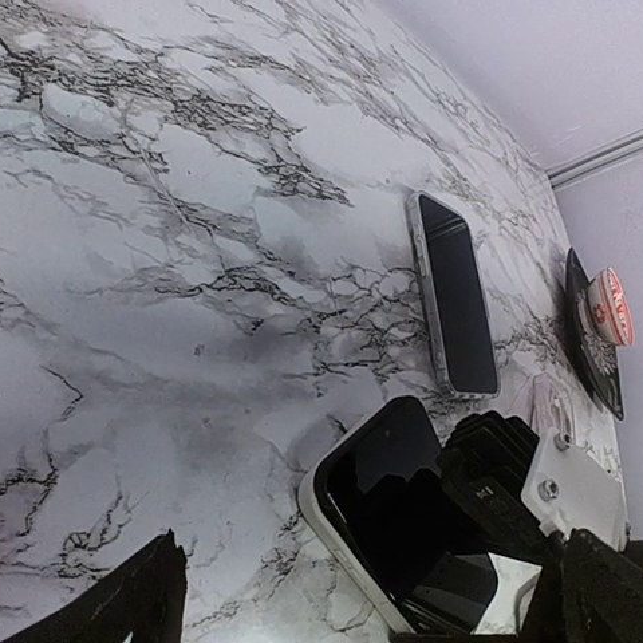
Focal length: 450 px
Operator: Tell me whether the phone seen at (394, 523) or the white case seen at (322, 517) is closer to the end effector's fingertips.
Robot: The white case.
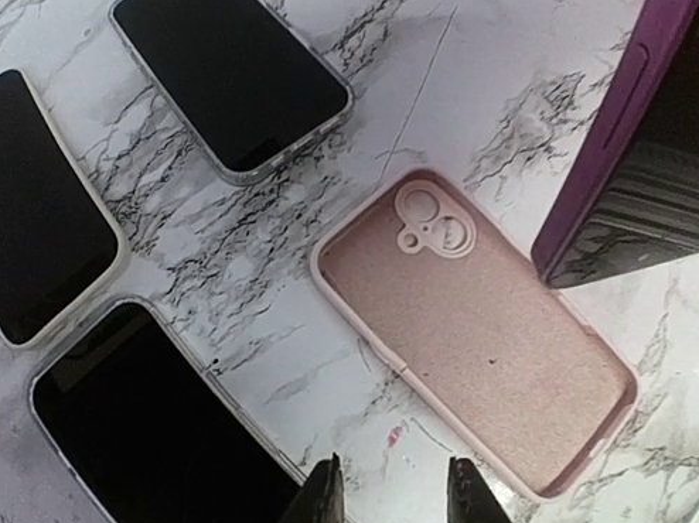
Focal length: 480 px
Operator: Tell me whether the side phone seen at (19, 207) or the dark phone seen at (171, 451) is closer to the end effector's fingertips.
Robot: The dark phone.
